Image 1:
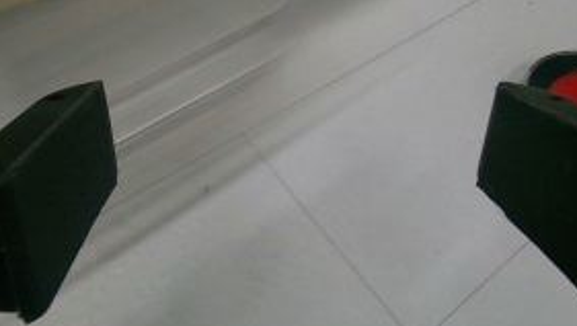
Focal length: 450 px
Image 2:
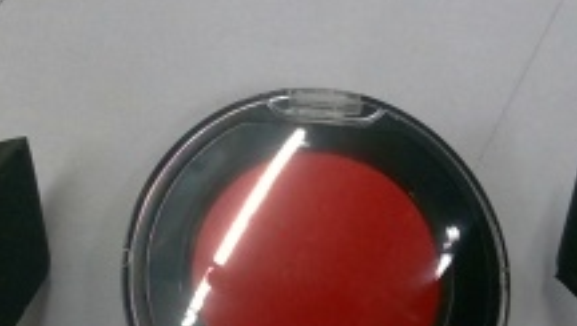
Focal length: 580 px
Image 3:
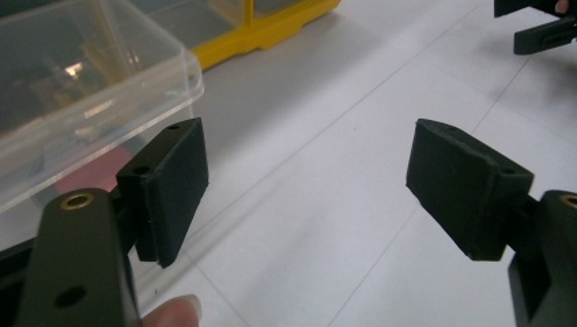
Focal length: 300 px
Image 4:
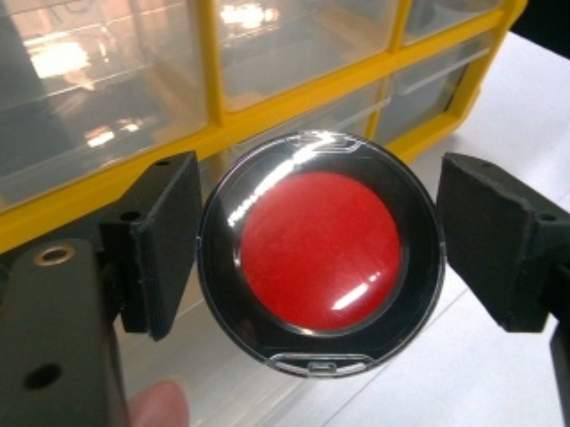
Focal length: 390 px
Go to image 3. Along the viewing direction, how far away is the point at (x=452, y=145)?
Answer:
3.4 in
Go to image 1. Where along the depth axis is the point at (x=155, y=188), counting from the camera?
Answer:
6.2 in
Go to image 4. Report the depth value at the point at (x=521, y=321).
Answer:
3.3 in
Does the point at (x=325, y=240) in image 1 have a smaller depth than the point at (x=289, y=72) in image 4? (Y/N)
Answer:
Y
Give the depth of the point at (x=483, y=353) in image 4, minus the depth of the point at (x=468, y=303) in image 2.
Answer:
5.8 in
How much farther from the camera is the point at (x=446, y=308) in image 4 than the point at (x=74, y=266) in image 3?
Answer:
8.2 in
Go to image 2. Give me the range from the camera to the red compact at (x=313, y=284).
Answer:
3.6 in
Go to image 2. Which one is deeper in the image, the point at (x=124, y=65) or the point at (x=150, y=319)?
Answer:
the point at (x=124, y=65)
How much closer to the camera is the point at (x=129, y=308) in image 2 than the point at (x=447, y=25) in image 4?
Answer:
6.4 in
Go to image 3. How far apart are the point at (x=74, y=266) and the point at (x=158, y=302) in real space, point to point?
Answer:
4.9 in
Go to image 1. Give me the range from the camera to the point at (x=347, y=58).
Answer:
7.7 in
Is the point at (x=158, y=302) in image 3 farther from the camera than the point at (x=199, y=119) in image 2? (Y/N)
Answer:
Y
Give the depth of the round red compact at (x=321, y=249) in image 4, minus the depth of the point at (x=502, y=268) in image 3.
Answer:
-4.1 in
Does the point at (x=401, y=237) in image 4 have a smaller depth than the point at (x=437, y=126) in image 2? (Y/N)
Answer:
Y
